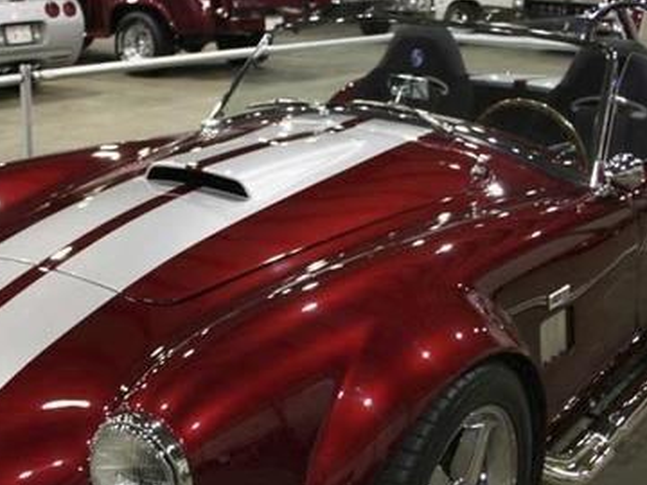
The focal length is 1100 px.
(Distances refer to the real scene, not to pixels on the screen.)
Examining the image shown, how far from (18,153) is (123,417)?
6061 mm

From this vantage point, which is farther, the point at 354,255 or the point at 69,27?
the point at 69,27

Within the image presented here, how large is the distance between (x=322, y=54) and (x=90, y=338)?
191 centimetres

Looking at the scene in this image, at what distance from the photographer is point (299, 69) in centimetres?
371

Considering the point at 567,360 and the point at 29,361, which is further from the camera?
the point at 567,360

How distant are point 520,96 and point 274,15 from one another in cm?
877

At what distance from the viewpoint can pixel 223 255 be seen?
2400 millimetres

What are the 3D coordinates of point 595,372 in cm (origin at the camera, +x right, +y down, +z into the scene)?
(72, 35, 298)

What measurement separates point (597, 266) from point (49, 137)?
6.07m

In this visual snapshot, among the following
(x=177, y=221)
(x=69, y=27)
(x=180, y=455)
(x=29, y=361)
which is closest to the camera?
(x=180, y=455)

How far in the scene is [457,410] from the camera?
207cm

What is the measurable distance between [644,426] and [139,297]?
1976 mm

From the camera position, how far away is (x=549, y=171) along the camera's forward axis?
297 cm

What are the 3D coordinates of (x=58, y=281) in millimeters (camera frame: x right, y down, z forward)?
(-570, 82, 2335)

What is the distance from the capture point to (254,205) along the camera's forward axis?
265cm

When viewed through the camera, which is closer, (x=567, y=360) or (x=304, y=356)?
(x=304, y=356)

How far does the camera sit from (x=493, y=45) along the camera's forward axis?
3514 mm

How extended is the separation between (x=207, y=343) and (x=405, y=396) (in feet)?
1.20

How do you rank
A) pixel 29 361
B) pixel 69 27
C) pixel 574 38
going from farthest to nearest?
pixel 69 27, pixel 574 38, pixel 29 361

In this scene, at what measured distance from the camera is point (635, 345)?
10.7 ft

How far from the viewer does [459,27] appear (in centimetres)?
353

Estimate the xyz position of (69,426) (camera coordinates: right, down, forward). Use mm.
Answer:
(-451, 326, 1913)

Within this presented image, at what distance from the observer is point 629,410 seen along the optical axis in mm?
3049
